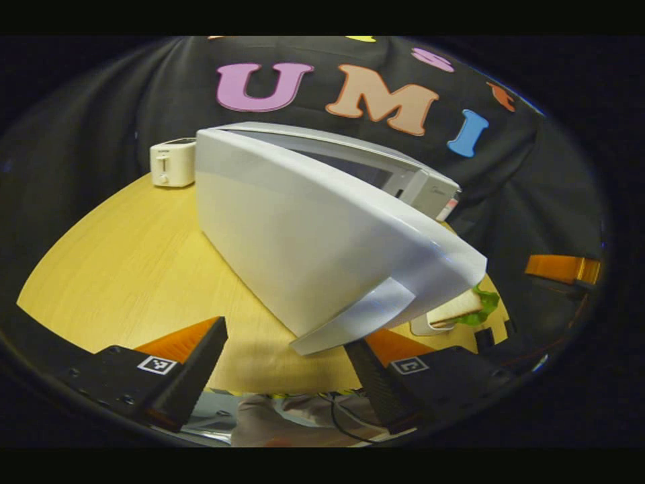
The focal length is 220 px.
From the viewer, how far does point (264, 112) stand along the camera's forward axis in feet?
1.778

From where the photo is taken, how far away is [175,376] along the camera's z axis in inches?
2.17

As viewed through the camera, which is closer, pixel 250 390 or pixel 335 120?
pixel 250 390

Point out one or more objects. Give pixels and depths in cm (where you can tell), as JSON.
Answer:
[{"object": "white toaster", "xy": [175, 161], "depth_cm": 41.7}, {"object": "sandwich", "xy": [463, 310]}]

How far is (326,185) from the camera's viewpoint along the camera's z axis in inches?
4.73

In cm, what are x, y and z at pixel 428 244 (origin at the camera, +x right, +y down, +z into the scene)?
(5.1, 0.1, 9.4)

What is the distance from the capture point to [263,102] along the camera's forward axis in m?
0.516

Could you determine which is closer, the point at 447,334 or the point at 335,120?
the point at 447,334

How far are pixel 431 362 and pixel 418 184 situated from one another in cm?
30.9

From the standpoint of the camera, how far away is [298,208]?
0.469ft

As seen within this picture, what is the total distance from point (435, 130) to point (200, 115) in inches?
31.62

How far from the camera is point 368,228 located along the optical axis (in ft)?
0.369

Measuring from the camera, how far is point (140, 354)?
5.7 cm

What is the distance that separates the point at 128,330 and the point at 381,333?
0.952ft

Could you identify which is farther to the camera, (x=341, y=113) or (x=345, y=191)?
(x=341, y=113)

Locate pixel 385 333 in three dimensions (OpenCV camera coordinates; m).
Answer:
(0.043, 0.066, 0.124)

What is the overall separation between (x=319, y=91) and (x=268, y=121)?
19.9cm

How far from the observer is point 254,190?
17.1 centimetres
